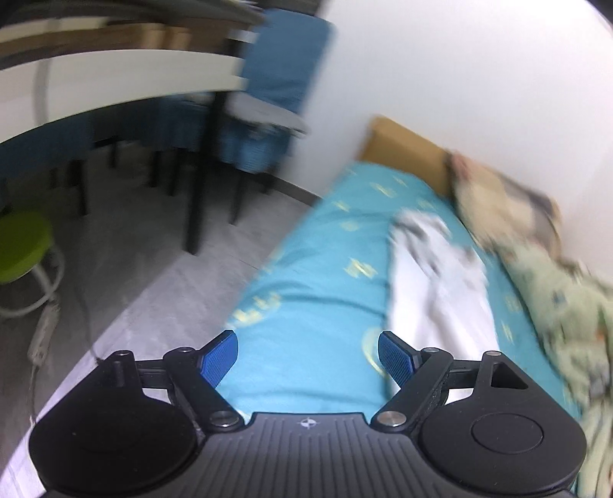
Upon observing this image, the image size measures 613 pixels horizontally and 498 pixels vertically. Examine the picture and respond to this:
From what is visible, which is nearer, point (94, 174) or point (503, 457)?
point (503, 457)

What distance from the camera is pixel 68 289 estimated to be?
64.2 cm

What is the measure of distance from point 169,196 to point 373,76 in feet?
3.416

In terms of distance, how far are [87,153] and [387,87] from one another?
121.9cm

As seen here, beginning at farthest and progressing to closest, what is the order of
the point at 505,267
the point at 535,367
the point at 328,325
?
1. the point at 505,267
2. the point at 535,367
3. the point at 328,325

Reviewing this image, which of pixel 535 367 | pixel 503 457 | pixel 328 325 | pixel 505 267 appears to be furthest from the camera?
pixel 505 267

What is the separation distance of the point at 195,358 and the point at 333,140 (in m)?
1.314

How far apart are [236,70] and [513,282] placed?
1.021 metres

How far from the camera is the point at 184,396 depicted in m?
0.069

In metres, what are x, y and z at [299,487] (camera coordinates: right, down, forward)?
(-0.002, 0.039, 0.040)

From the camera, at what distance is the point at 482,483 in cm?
3.5

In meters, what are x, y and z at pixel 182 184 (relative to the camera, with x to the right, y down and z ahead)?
(-0.606, -0.399, 1.234)

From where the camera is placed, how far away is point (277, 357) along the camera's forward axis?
12.39 inches

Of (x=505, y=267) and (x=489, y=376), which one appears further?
(x=505, y=267)

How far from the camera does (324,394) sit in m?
0.286

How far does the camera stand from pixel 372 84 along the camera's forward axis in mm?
1050

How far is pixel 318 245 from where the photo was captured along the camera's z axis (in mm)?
511

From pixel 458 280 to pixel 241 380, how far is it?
1.592ft

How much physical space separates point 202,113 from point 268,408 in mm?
986

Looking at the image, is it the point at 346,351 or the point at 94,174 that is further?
the point at 94,174

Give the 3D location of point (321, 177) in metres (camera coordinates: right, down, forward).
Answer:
(0.059, -0.439, 1.356)

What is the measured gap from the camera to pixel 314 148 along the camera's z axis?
50.67 inches

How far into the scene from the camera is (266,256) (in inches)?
42.55
